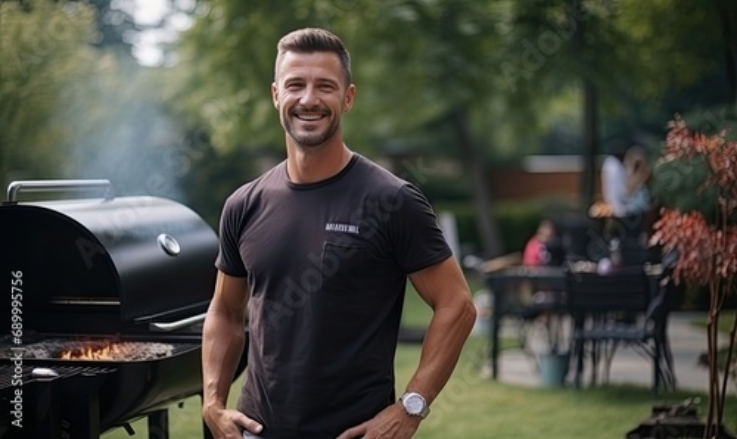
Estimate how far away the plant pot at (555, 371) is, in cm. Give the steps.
Edges: (554, 352), (554, 387)
Real size ≈ 28.5 cm
Size in pixels = 387 - 352 = 35 px
Focal length ≈ 1260 px
Distance = focal length · real size / size in pixels = 1260 · 28.5 / 35 = 1026.0 cm
